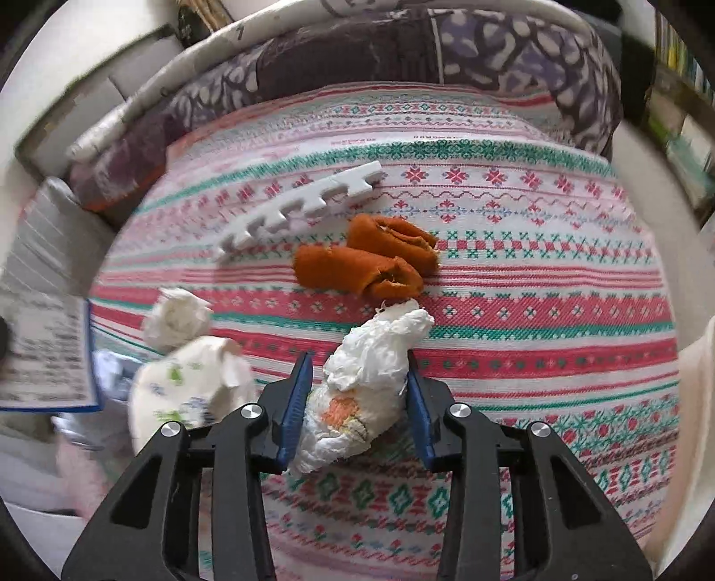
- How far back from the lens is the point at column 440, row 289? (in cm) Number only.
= 14.2
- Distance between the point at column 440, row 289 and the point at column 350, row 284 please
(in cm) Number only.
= 4.8
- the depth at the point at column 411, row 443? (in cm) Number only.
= 11.3
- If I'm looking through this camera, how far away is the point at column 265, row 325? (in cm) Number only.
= 16.0
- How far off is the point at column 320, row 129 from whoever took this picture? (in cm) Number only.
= 23.5
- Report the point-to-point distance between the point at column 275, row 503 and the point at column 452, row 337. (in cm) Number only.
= 13.0
